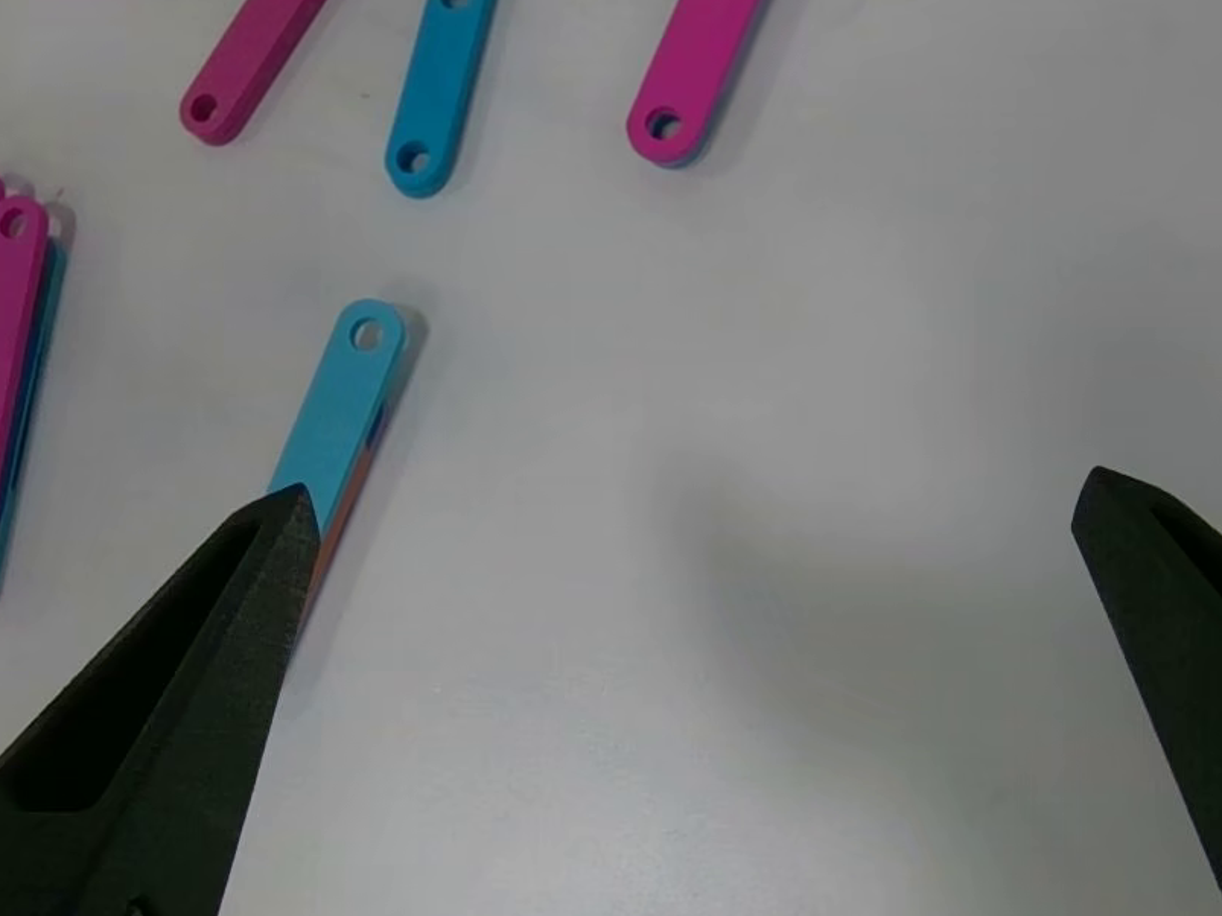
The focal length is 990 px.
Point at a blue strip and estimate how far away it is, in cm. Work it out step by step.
Location: (346, 397)
Edge pixels: (304, 396), (380, 429)
Size in pixels = sqrt((380 - 304)^2 + (429 - 396)^2) = 83 px
Physical size: about 2.3 cm
Distance from the camera = focal length * physical size / size in pixels = 990 * 2.3 / 83 = 27.4 cm
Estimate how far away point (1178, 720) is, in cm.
10.0
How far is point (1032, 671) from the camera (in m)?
0.230
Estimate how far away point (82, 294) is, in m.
0.302
